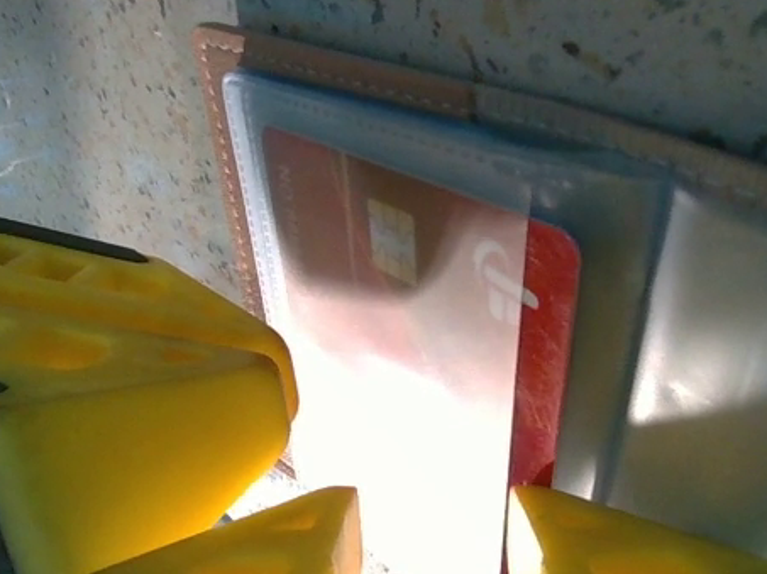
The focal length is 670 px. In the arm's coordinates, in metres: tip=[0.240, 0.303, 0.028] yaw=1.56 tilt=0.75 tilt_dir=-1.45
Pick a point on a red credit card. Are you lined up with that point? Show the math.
Red credit card: at (549, 283)
Where the gripper would land if it went straight down: (477, 479)
Offset right in the picture ≈ 0.009 m
Offset up in the picture ≈ 0.038 m
Picture right, in the arm's axes = (cos(yaw), sin(yaw)) = (cos(1.56), sin(1.56)) = (0.011, 1.000)
Picture up, in the arm's axes = (-sin(yaw), cos(yaw)) = (-1.000, 0.011)
Move = offset right * picture right + offset up * picture up = 0.009 * (0.011, 1.000) + 0.038 * (-1.000, 0.011) = (-0.038, 0.009) m
Target = tip + move = (0.240, 0.303) + (-0.038, 0.009) = (0.202, 0.312) m
Length of the move = sqrt((-0.038)^2 + 0.009^2) = 0.039 m
Lined up (within 0.02 m)? 0.039 >= 0.02, so no
